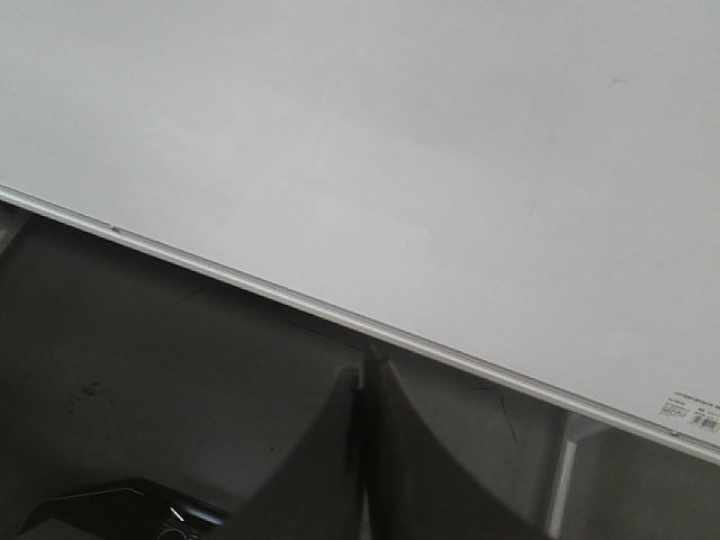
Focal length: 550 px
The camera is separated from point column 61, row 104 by 477 millimeters.
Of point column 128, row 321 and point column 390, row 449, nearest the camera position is point column 390, row 449.
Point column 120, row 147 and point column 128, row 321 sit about 840 millimeters from each other.
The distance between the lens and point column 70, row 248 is 1300 millimeters.
